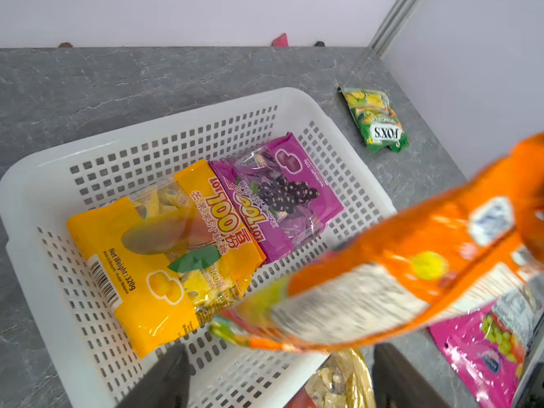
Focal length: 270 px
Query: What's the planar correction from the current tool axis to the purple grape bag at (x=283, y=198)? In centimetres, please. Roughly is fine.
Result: 1 centimetre right, 6 centimetres down
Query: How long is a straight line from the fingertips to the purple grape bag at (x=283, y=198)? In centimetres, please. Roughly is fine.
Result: 26 centimetres
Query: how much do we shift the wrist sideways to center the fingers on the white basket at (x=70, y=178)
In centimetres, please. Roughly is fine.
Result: 19 centimetres left
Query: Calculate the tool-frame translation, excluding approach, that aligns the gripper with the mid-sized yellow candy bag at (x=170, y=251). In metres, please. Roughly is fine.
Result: 0.10 metres left, 0.07 metres down
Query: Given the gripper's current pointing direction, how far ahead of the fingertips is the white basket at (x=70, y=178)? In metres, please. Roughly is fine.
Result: 0.17 metres
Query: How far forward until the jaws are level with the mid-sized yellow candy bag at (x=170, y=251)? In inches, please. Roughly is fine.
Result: 6 inches
